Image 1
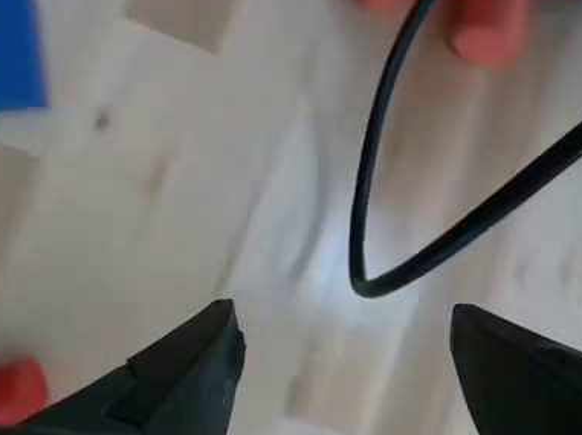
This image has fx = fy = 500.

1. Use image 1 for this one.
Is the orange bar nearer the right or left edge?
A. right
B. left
A.
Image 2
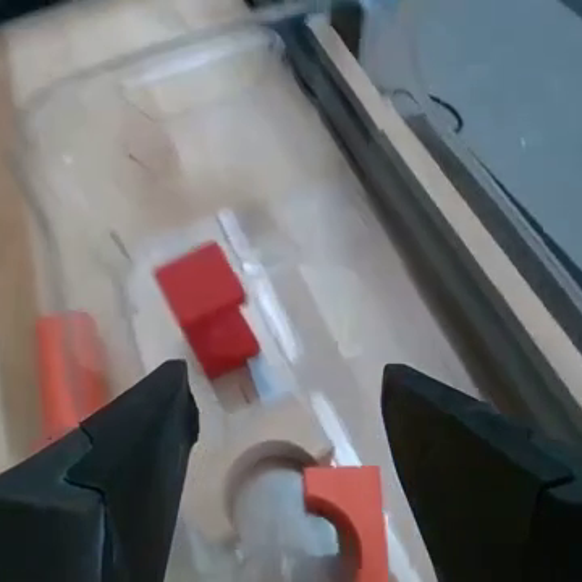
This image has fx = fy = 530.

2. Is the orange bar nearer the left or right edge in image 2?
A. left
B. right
A.
